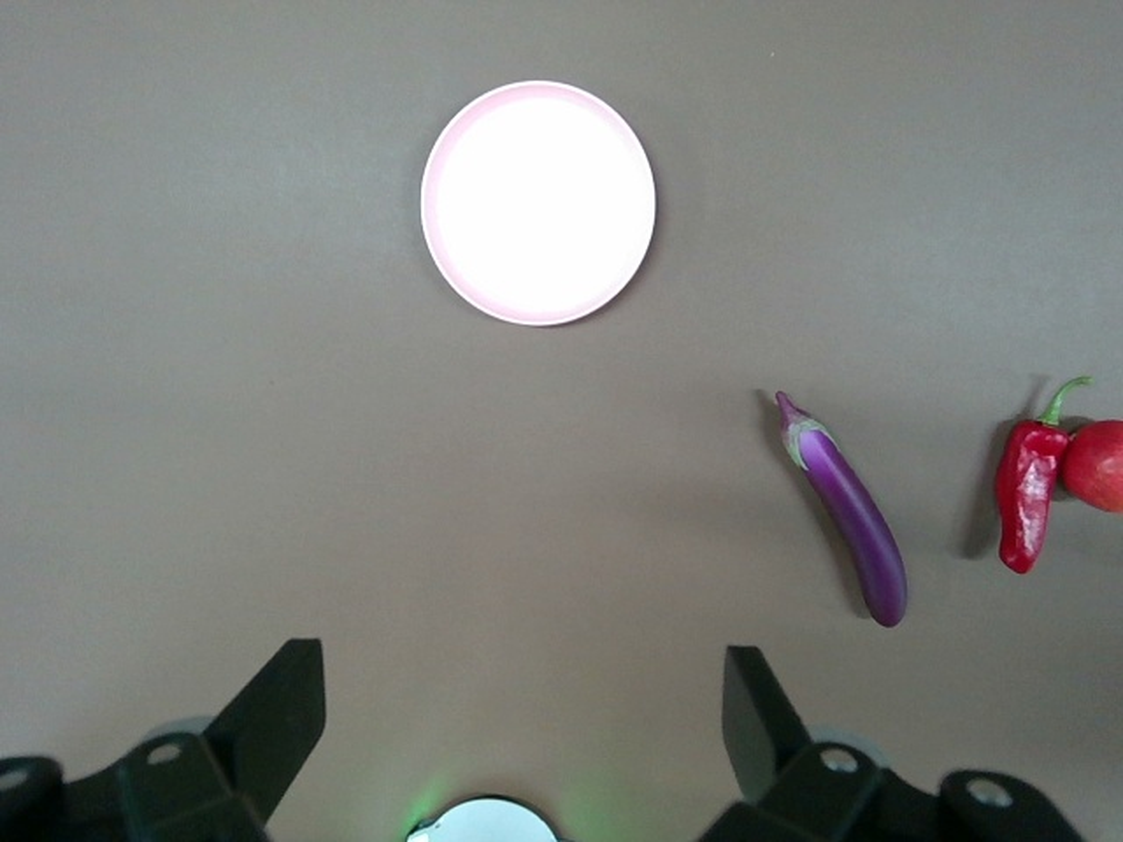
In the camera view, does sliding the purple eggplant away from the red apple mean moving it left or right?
left

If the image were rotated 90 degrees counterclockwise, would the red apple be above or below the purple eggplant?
above

